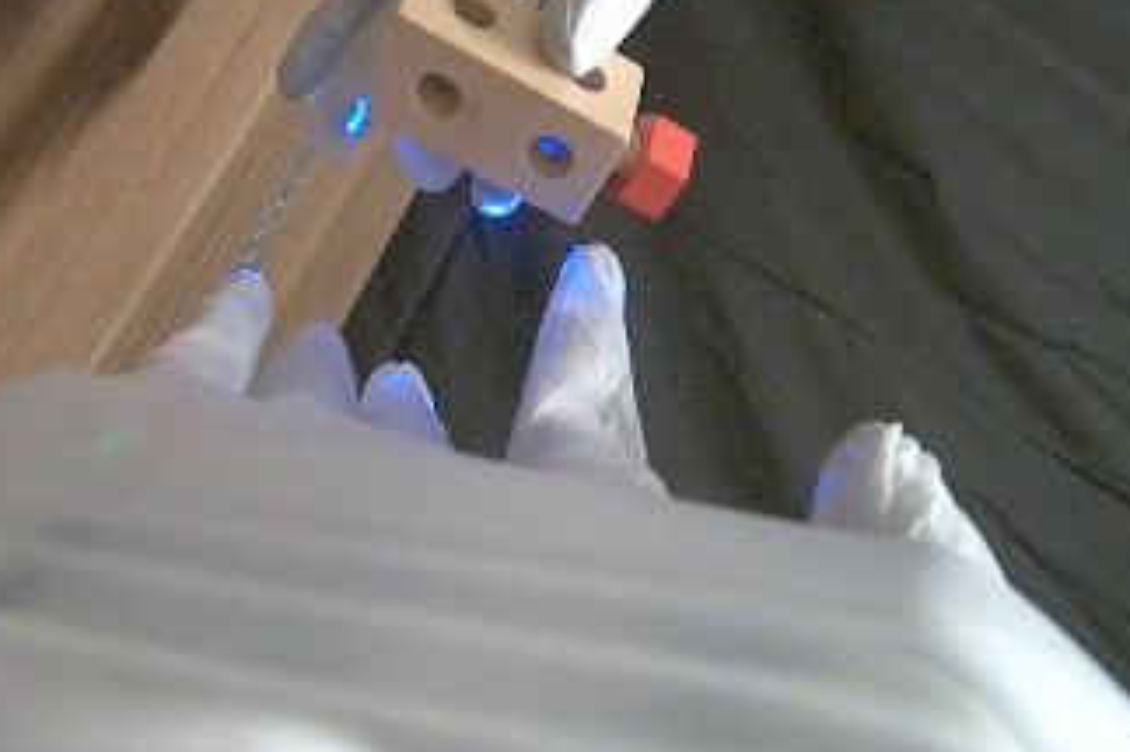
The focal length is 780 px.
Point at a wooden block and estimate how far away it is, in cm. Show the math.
Position in the image: (470, 89)
Opposite edges: (390, 25), (620, 158)
Size in the image = sqrt((620 - 390)^2 + (158 - 25)^2) = 266 px
Actual size: about 6.8 cm
Depth = focal length * actual size / size in the image = 780 * 6.8 / 266 = 19.9 cm
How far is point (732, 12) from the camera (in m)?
0.813
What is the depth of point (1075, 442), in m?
0.732
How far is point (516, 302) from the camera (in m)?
0.723
